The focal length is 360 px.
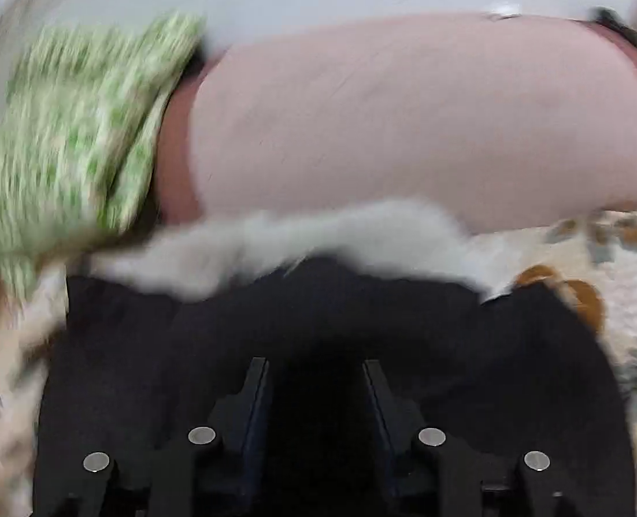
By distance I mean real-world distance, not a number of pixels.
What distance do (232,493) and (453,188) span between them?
389mm

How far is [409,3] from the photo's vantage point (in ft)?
1.572

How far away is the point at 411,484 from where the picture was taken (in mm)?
61

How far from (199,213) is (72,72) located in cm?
43.5

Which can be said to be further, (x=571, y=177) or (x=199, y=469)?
(x=571, y=177)

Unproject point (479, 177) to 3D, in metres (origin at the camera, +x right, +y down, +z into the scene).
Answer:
(0.185, -0.095, 0.372)

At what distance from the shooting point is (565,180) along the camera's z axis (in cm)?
35.3

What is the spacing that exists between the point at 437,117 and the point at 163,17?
1.655 feet

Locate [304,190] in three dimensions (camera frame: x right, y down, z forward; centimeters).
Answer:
(-1.6, -7.9, 40.7)

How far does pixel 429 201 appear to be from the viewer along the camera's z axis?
0.393m

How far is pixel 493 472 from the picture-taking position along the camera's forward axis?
6.0 cm

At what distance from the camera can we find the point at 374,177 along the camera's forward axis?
388 mm

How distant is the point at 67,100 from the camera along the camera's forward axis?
1.236 feet

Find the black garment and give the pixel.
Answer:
(492, 356)

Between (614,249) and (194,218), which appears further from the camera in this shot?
(194,218)

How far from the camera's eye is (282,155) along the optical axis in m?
0.402

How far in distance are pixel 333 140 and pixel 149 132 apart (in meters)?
0.250

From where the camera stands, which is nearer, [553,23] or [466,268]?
[466,268]
